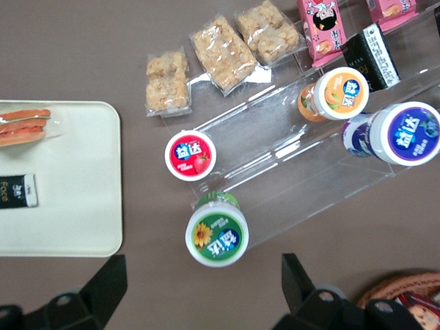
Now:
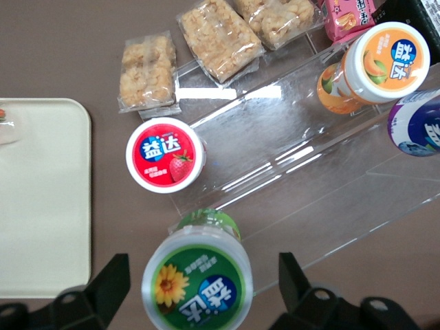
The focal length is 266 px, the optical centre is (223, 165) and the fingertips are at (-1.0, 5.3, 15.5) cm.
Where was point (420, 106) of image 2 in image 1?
[358, 126]
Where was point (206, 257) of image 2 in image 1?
[222, 219]
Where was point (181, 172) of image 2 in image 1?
[201, 167]
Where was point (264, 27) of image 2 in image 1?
[259, 49]
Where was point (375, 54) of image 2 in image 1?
[332, 89]
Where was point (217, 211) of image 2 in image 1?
[225, 192]
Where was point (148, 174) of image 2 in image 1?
[180, 168]
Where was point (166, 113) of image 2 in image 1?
[181, 114]
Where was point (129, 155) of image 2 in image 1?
[167, 155]
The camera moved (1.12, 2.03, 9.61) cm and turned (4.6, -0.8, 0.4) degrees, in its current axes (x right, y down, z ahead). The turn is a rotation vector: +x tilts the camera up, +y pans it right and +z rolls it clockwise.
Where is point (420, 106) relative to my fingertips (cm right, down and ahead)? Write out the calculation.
Match in image 1: (358, 126)
Lens distortion: small
Corrected for the turn = (358, 126) rotated by (-4.6, 0.8, -0.4) degrees = (361, 146)
Shift in x = 361 - 420 = -59 px
Pixels from centre = 361 - 223 = 138 px
Depth = (focal length × move right - pixels from centre × move ahead) / shift = (266 × 1.12 - 138 × 9.61) / (-59) = (297.92 - 1326.18) / (-59) = -1028.26 / (-59) = 17.4 cm
Right of the camera ≈ 13.1 cm
Down from the camera ≈ -3.9 cm
Offset = (right, down, depth) - fingertips = (13.1, -3.9, 17.4) - (-1.0, 5.3, 15.5) = (14.1, -9.2, 1.9) cm
Would closing now pinch that exact spot? no
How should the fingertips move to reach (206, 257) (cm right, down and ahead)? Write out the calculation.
Match in image 1: (222, 219)
Lens distortion: small
Corrected for the turn = (222, 219) rotated by (-4.6, 0.8, -0.4) degrees = (226, 242)
Shift in x = 226 - 206 = 20 px
Pixels from centre = 226 - 223 = 3 px
Depth = (focal length × move right - pixels from centre × move ahead) / shift = (266 × 1.12 - 3 × 9.61) / 20 = (297.92 - 28.83) / 20 = 269.09 / 20 = 13.5 cm
Right of the camera = (x - centre x) × depth / focal length = (206 - 223) × 13.5 / 266 = -0.9 cm
Down from the camera = (y - centre y) × depth / focal length = (257 - 165) × 13.5 / 266 = 4.7 cm
Offset = (right, down, depth) - fingertips = (-0.9, 4.7, 13.5) - (-1.0, 5.3, 15.5) = (0.1, -0.6, -2.0) cm
Would closing now pinch that exact spot? yes
